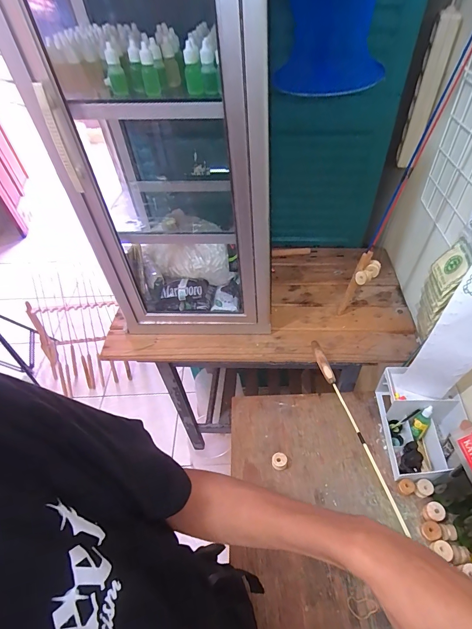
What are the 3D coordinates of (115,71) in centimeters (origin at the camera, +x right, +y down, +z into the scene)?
(-17.4, -34.8, 59.4)

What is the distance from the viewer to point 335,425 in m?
0.714

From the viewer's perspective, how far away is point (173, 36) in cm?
66.6

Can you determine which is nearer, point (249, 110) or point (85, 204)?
point (249, 110)

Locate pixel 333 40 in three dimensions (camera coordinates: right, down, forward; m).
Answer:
(0.196, -0.509, 0.732)

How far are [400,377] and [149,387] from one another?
1.331 metres

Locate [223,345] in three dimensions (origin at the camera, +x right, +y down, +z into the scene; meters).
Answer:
(-0.026, 0.089, 0.828)

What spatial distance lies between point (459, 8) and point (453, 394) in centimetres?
77.8

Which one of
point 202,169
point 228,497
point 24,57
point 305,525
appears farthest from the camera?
point 202,169

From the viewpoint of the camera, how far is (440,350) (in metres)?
0.559

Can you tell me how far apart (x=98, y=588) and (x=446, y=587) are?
23.6 centimetres

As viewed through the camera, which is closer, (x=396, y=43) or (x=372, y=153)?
(x=396, y=43)

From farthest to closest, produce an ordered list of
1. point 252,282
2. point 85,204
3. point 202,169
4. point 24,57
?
point 202,169
point 252,282
point 85,204
point 24,57

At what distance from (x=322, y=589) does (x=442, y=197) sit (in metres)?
0.850

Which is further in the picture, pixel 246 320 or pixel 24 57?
pixel 246 320

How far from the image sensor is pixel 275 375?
127.9 centimetres

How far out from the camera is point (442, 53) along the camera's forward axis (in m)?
0.772

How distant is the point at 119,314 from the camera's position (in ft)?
3.015

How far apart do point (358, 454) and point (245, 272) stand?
0.475 metres

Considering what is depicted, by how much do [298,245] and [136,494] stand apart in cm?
92.7

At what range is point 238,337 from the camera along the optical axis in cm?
83.8

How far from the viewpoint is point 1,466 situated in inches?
7.65

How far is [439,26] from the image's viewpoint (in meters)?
0.752
